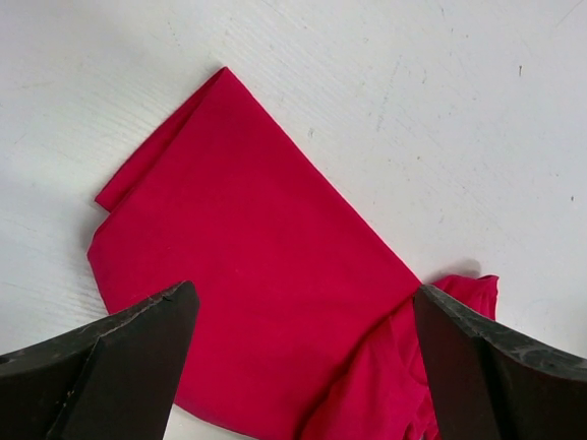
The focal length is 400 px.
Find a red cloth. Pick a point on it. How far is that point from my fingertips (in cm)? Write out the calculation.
Where the fingertips would meet: at (303, 292), depth ≈ 14.9 cm
Red cloth: at (218, 203), depth ≈ 25.9 cm
Forward = object depth - fingertip depth = 25.9 - 14.9 = 11.0 cm
Right of the fingertips ≈ -5.9 cm
Down from the fingertips ≈ -4.5 cm
Total distance = √(forward² + right² + down²) = √(11.0² + (-5.9)² + (-4.5)²) = 13.3 cm
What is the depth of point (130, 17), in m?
0.213
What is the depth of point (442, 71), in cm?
34.5
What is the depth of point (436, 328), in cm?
12.1
